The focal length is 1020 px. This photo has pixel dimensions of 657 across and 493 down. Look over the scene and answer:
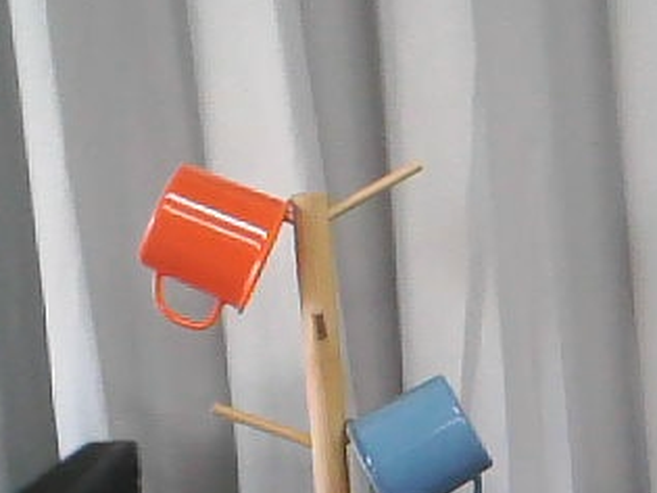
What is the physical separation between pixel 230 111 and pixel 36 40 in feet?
0.46

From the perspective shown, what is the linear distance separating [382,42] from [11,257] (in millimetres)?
337

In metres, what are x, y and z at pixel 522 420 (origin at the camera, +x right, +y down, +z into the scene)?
(0.147, 0.132, 0.767)

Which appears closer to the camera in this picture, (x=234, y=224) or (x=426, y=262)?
(x=234, y=224)

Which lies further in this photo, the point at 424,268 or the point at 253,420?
the point at 424,268

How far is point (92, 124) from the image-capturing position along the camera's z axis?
78.3 centimetres

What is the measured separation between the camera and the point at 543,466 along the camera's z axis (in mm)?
776

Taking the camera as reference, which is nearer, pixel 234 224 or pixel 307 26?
pixel 234 224

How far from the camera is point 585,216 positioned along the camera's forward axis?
2.455 ft

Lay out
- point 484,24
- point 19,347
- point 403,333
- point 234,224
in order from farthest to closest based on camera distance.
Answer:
1. point 19,347
2. point 403,333
3. point 484,24
4. point 234,224

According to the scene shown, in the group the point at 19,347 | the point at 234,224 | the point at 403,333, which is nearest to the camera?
the point at 234,224

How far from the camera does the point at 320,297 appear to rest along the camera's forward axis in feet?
2.00

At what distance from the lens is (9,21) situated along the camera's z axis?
0.79 m

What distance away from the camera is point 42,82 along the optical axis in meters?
0.76

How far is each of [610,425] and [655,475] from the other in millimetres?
52

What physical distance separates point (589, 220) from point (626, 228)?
0.096ft

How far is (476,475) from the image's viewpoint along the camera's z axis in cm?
62.8

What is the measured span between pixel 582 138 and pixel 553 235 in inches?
2.89

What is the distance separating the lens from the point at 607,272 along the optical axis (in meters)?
0.76

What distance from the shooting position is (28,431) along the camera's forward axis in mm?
862

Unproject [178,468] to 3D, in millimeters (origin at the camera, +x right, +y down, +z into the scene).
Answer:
(-122, 183, 860)

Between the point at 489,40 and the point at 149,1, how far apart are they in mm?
253

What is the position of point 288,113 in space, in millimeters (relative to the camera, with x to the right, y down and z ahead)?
(-28, -95, 747)
